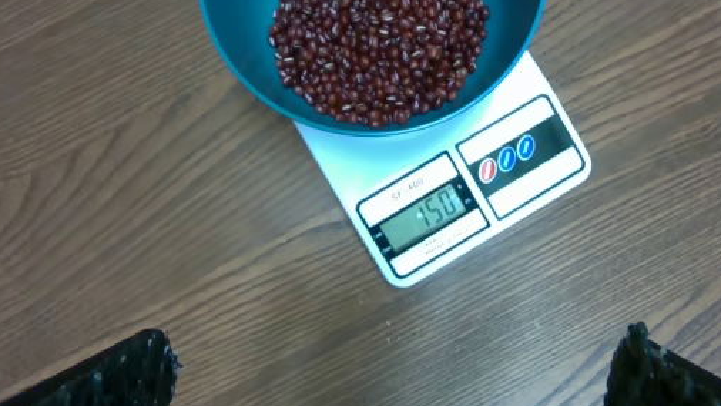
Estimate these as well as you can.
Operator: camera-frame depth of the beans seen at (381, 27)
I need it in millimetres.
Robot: ~257 millimetres.
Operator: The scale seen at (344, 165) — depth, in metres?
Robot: ~0.291 metres.
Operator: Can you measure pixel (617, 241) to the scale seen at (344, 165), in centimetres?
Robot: ~18.8 centimetres.
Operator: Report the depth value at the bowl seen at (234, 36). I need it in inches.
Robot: ~9.4 inches.
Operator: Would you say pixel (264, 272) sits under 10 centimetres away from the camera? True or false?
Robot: False.
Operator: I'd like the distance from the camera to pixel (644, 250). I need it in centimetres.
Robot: ~29.3 centimetres.
